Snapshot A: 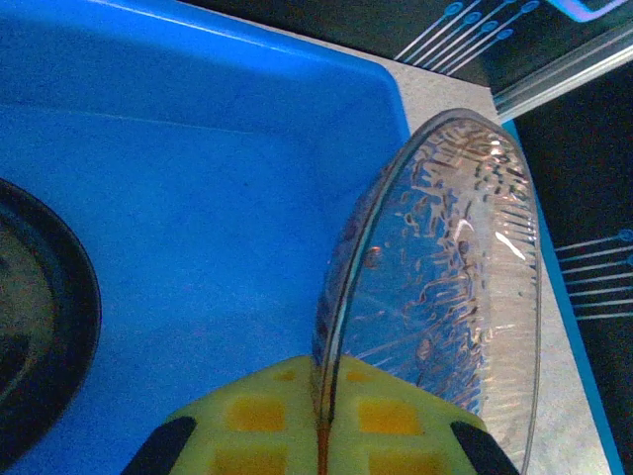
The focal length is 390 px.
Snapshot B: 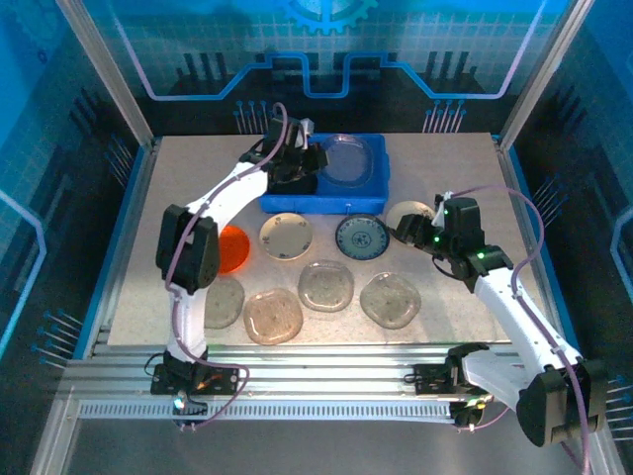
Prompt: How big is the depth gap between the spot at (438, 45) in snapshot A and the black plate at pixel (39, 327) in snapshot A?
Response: Approx. 27.7cm.

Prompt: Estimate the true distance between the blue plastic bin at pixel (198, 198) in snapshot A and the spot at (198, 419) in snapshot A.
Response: Approx. 22.1cm.

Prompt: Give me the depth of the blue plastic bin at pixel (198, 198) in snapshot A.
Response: Approx. 26.6cm.

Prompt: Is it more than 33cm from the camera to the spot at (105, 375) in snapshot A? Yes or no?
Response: No.

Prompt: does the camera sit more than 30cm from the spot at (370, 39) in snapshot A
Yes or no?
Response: Yes.

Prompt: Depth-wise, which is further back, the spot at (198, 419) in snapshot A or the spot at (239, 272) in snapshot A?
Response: The spot at (239, 272) in snapshot A.

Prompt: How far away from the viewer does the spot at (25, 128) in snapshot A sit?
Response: Approx. 21.5cm.

